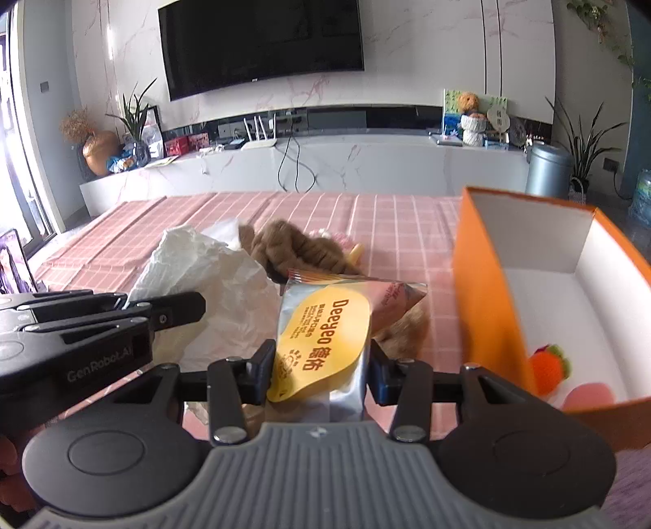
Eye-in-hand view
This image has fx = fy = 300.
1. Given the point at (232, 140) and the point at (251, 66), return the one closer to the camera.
the point at (251, 66)
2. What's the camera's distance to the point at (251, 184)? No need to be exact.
165 cm
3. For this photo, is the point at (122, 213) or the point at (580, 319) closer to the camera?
the point at (580, 319)
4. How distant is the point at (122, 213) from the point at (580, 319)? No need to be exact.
102 cm
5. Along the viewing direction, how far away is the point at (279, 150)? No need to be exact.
150 cm
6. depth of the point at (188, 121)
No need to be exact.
172 cm
